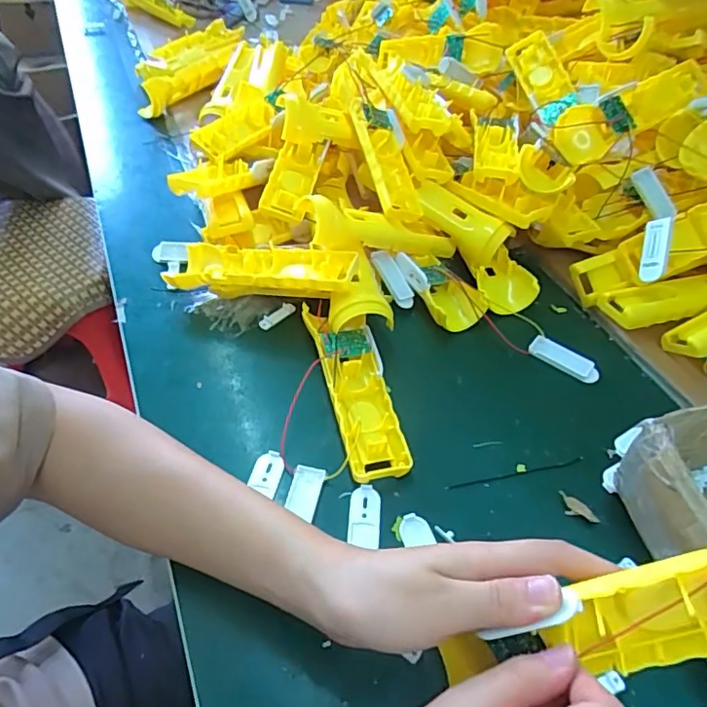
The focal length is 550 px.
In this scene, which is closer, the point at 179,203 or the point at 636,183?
the point at 636,183

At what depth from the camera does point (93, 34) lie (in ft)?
2.953

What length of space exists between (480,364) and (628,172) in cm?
23.6

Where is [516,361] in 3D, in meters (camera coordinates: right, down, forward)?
(0.136, 0.007, 0.457)

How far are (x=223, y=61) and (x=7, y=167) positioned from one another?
1.539 ft

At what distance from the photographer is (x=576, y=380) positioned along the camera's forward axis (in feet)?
1.477

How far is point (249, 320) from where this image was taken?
48.2 cm

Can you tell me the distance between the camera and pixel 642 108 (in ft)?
1.667

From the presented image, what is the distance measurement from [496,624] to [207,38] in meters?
0.909

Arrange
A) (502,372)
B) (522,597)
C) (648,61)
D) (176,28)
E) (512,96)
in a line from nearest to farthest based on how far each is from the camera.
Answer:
(522,597)
(502,372)
(648,61)
(512,96)
(176,28)

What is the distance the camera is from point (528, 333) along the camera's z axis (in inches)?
18.78

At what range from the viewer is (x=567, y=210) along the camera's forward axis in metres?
0.513

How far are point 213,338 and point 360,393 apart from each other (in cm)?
14.2

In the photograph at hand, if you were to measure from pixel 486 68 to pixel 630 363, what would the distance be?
1.278 ft

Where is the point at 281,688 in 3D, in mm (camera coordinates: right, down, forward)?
(-39, 183, 298)

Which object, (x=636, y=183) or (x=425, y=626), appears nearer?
(x=425, y=626)

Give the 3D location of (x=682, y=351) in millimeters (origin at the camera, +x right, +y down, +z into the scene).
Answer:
(268, -2, 445)

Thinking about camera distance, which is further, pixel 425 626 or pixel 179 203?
pixel 179 203

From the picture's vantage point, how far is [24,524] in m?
1.080

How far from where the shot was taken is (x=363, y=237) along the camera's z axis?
0.480m

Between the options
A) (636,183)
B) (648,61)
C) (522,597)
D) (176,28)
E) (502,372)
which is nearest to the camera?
(522,597)

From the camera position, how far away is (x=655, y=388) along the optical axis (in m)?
0.445

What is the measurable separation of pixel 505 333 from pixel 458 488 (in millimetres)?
159
